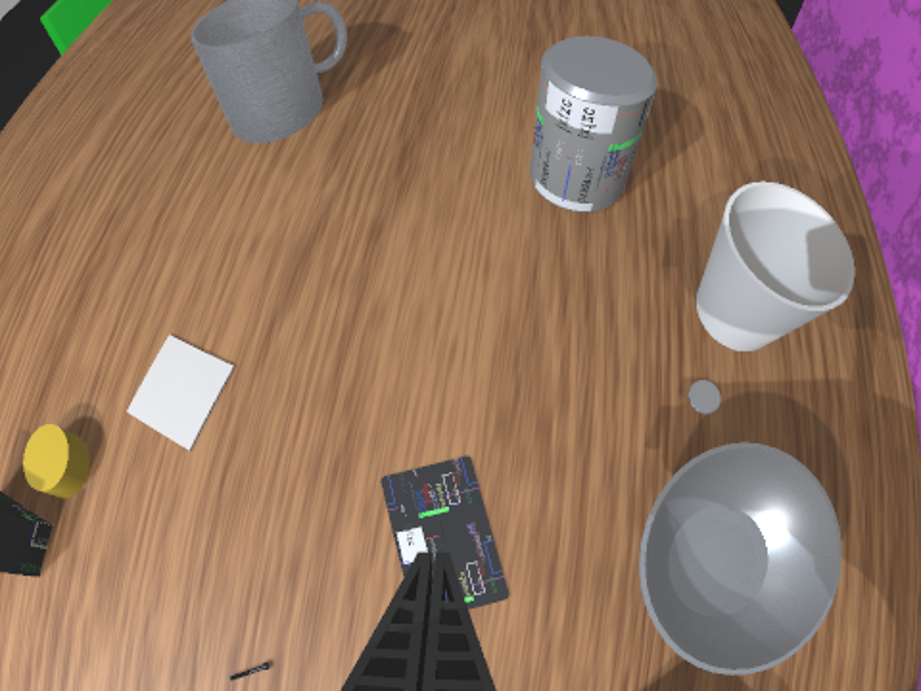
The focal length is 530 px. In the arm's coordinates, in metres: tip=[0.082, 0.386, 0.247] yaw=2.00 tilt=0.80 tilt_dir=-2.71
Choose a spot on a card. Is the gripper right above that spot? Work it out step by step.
Card: pixel (446, 524)
Spot straight below the gripper: (458, 568)
Gap right in the picture ≈ -0.006 m
Gap up in the picture ≈ 0.025 m
Picture right, in the arm's axes = (cos(yaw), sin(yaw)) = (cos(2.00), sin(2.00)) = (-0.416, 0.909)
Picture up, in the arm's axes = (-sin(yaw), cos(yaw)) = (-0.909, -0.416)
Move = gap right * picture right + gap up * picture up = -0.006 * (-0.416, 0.909) + 0.025 * (-0.909, -0.416) = (-0.020, -0.016) m
Goal = tip + move = (0.082, 0.386) + (-0.020, -0.016) = (0.062, 0.370) m
Length of the move = sqrt((-0.020)^2 + (-0.016)^2) = 0.026 m
Lined up (within 0.02 m)? 0.026 >= 0.02, so no
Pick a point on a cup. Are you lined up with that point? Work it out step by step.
Cup: pixel (779, 258)
Spot straight below the gripper: (458, 568)
Gap right in the picture ≈ 0.220 m
Gap up in the picture ≈ 0.184 m
Picture right, in the arm's axes = (cos(yaw), sin(yaw)) = (cos(2.00), sin(2.00)) = (-0.416, 0.909)
Picture up, in the arm's axes = (-sin(yaw), cos(yaw)) = (-0.909, -0.416)
Move = gap right * picture right + gap up * picture up = 0.220 * (-0.416, 0.909) + 0.184 * (-0.909, -0.416) = (-0.259, 0.123) m
Goal = tip + move = (0.082, 0.386) + (-0.259, 0.123) = (-0.177, 0.509) m
Length of the move = sqrt((-0.259)^2 + 0.123^2) = 0.287 m
Lined up (within 0.02 m)? 0.287 >= 0.02, so no
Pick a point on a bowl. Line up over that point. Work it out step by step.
Bowl: pixel (739, 559)
Spot straight below the gripper: (458, 568)
Gap right in the picture ≈ 0.167 m
Gap up in the picture ≈ -0.006 m
Picture right, in the arm's axes = (cos(yaw), sin(yaw)) = (cos(2.00), sin(2.00)) = (-0.416, 0.909)
Picture up, in the arm's axes = (-sin(yaw), cos(yaw)) = (-0.909, -0.416)
Move = gap right * picture right + gap up * picture up = 0.167 * (-0.416, 0.909) + (-0.006) * (-0.909, -0.416) = (-0.064, 0.154) m
Goal = tip + move = (0.082, 0.386) + (-0.064, 0.154) = (0.018, 0.540) m
Length of the move = sqrt((-0.064)^2 + 0.154^2) = 0.167 m
Lined up to begin with (within 0.02 m)? 0.167 >= 0.02, so no
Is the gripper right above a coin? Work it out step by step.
Coin: pixel (705, 396)
Spot straight below the gripper: (458, 568)
Gap right in the picture ≈ 0.156 m
Gap up in the picture ≈ 0.098 m
Picture right, in the arm's axes = (cos(yaw), sin(yaw)) = (cos(2.00), sin(2.00)) = (-0.416, 0.909)
Picture up, in the arm's axes = (-sin(yaw), cos(yaw)) = (-0.909, -0.416)
Move = gap right * picture right + gap up * picture up = 0.156 * (-0.416, 0.909) + 0.098 * (-0.909, -0.416) = (-0.154, 0.101) m
Goal = tip + move = (0.082, 0.386) + (-0.154, 0.101) = (-0.072, 0.487) m
Length of the move = sqrt((-0.154)^2 + 0.101^2) = 0.184 m
Lined up (within 0.02 m)? 0.184 >= 0.02, so no
